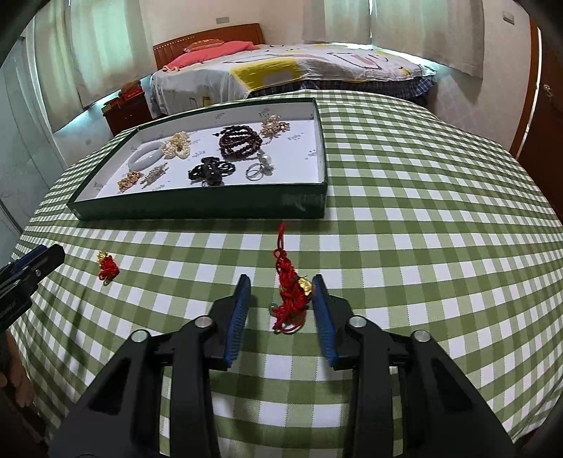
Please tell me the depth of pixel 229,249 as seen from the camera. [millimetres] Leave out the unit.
160
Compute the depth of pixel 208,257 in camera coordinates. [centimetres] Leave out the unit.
15.7
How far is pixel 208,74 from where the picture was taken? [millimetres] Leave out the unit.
561
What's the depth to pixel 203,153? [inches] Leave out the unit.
10.3
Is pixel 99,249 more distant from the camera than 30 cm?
no
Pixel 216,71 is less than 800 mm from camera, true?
yes
